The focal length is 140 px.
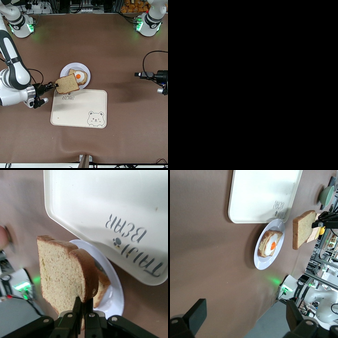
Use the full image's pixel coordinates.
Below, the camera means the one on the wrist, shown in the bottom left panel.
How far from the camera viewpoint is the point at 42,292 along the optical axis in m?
0.252

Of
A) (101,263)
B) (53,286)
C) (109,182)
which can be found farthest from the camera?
(101,263)

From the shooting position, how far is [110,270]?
258mm

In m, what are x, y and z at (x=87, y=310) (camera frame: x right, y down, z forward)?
(0.004, 0.054, 0.129)

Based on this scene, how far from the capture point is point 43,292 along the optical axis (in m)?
0.246

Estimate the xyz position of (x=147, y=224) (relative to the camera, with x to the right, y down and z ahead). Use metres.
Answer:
(0.099, -0.047, 0.204)

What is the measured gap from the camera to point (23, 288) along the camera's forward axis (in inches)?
35.04

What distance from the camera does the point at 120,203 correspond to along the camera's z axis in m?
0.231

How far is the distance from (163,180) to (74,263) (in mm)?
160

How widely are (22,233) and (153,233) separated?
69.2 cm

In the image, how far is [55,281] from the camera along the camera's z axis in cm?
19.5

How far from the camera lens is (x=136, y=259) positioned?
238 mm

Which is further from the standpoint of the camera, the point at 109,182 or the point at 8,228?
the point at 8,228

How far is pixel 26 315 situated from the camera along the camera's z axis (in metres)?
0.881

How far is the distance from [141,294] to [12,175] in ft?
2.191

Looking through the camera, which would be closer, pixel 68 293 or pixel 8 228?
pixel 68 293

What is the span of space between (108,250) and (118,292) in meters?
0.087
